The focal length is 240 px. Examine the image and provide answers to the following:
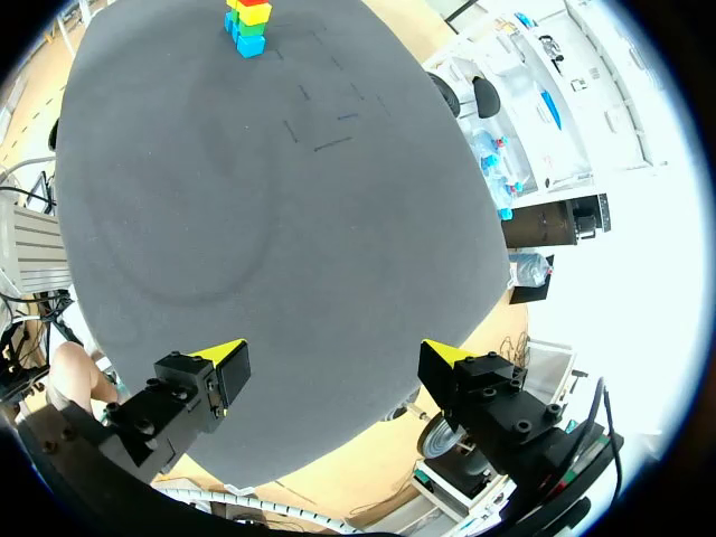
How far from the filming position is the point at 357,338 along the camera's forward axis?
286mm

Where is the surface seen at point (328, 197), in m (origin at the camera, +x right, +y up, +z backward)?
(-0.019, 0.075, -0.273)

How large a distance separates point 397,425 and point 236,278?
138.1 cm

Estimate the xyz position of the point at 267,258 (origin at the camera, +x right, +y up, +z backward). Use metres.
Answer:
(-0.082, 0.003, -0.247)

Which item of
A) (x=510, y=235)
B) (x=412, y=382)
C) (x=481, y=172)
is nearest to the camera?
(x=412, y=382)

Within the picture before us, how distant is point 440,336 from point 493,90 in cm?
125.1

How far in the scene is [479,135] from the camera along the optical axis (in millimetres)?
1006

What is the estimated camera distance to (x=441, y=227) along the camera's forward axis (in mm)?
340

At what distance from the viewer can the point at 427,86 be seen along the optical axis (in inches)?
13.69

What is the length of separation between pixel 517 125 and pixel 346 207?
1.548 meters

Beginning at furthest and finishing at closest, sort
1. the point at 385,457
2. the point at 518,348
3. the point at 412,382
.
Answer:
the point at 518,348 → the point at 385,457 → the point at 412,382

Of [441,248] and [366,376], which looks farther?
[441,248]

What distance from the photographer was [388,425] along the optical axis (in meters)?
1.108

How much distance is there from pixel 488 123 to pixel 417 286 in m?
1.328

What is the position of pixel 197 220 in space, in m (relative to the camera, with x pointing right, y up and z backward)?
(-0.157, 0.043, -0.217)

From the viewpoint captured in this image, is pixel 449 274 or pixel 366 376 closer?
pixel 366 376

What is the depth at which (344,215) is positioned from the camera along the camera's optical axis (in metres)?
0.280

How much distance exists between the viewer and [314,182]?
26.6 centimetres

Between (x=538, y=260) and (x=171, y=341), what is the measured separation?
75.54 inches

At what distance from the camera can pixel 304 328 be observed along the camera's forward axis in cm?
26.1

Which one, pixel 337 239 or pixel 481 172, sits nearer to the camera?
pixel 337 239

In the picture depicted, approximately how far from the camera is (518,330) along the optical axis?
168.3 cm

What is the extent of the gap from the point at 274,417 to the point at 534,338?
262.9 cm
